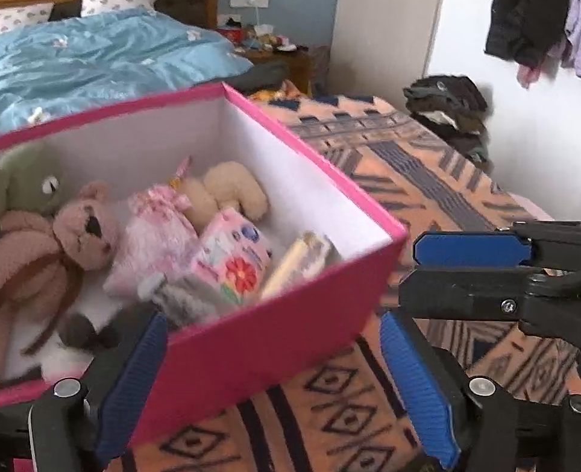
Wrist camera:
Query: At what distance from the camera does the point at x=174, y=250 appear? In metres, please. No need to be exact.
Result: Approximately 0.26 metres
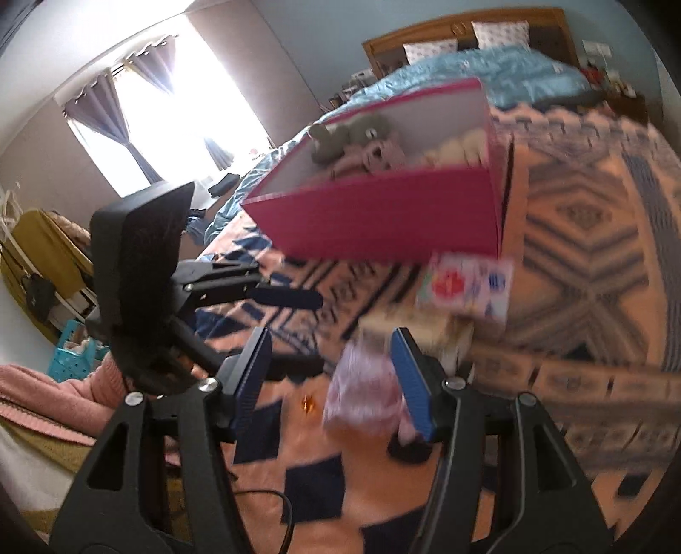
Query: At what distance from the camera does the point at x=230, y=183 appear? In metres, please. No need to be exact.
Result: Approximately 2.15 metres
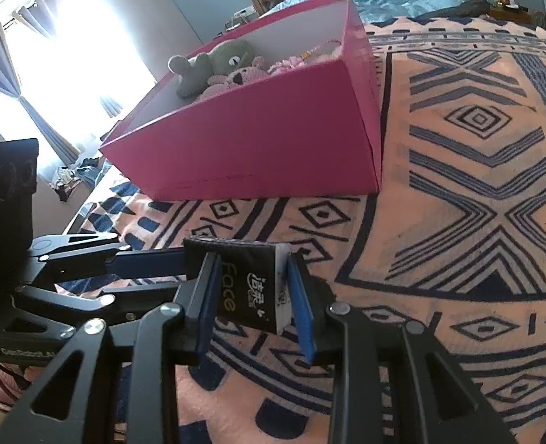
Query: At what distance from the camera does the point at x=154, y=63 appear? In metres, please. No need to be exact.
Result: Approximately 1.97 metres
